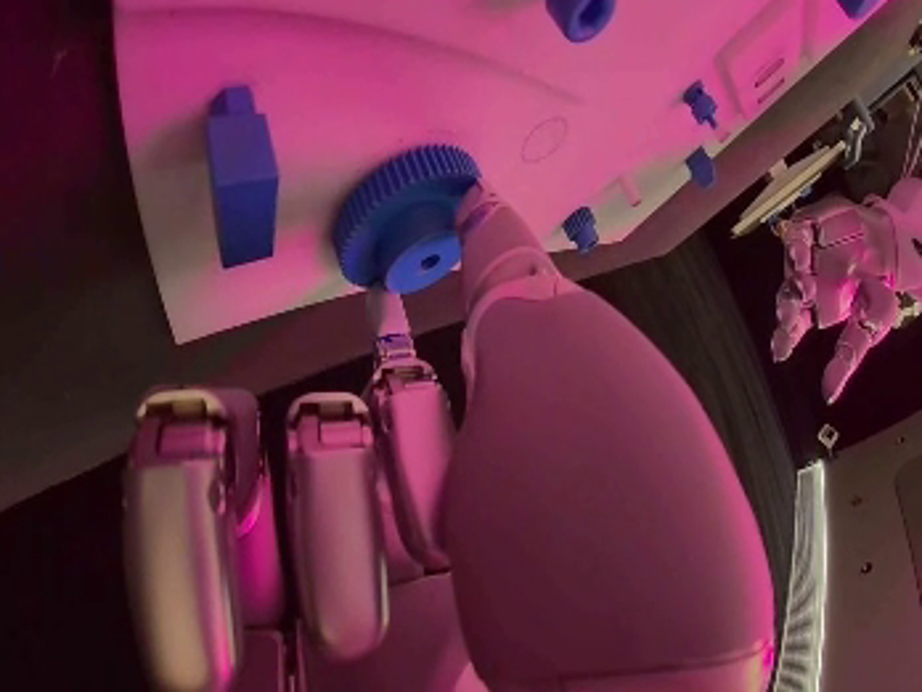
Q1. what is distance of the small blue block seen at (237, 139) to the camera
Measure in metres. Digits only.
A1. 0.054

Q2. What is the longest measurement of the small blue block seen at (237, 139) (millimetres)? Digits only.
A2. 32

